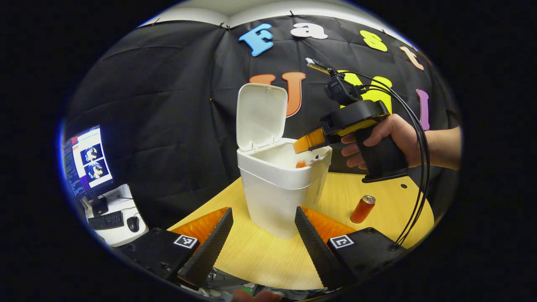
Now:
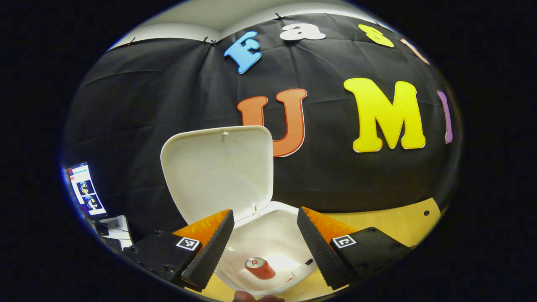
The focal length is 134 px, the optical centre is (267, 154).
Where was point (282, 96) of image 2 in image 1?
[287, 76]
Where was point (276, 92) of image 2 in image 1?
[282, 73]
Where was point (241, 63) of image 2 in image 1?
[254, 48]
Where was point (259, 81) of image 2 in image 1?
[269, 63]
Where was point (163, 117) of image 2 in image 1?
[182, 85]
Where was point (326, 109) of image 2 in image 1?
[317, 88]
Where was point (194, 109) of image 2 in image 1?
[209, 80]
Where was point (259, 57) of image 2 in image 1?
[271, 46]
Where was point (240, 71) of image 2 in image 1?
[253, 54]
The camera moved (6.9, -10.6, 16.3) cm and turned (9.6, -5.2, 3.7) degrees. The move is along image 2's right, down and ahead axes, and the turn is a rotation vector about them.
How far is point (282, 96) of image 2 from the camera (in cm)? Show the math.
In image 1: (287, 76)
Lens distortion: too large to triangulate
Depth ~ 47.1 cm
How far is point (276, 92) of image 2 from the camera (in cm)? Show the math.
In image 1: (282, 73)
Lens distortion: too large to triangulate
Depth ~ 48.0 cm
